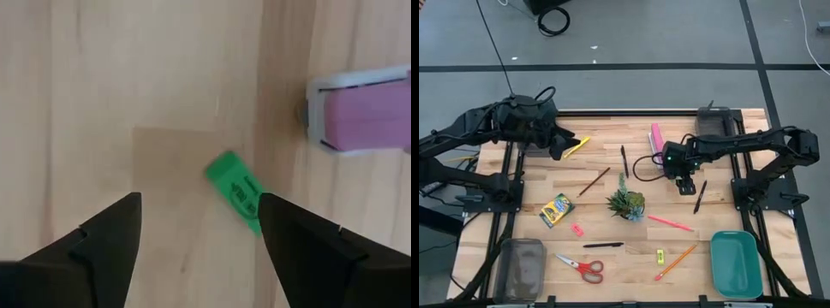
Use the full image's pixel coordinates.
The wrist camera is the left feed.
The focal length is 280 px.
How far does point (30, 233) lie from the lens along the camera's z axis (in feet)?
0.499

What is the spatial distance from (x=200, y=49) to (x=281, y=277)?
0.115 m

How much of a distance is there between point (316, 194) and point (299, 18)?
0.097m

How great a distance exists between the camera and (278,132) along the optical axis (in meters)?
0.160

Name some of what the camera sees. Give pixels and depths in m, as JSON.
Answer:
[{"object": "pink stapler", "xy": [385, 108], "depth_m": 0.116}, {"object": "green eraser", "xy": [235, 190], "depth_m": 0.158}]

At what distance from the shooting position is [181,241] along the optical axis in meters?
0.162

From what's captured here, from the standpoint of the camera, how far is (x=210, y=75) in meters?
0.152

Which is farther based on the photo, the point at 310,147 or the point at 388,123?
the point at 310,147

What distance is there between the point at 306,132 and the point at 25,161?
0.159 meters

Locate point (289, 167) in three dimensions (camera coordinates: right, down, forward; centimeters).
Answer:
(4.7, 0.8, 16.3)

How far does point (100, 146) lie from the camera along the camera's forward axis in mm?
150

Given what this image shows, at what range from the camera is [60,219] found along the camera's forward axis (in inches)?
6.02

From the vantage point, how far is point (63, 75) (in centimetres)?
14.3

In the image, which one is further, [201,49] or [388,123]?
[201,49]

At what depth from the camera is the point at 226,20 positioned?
0.149 m

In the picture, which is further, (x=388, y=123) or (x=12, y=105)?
(x=12, y=105)

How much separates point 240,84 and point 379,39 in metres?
0.078

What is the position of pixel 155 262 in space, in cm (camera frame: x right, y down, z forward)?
(-3.0, 6.5, 16.2)
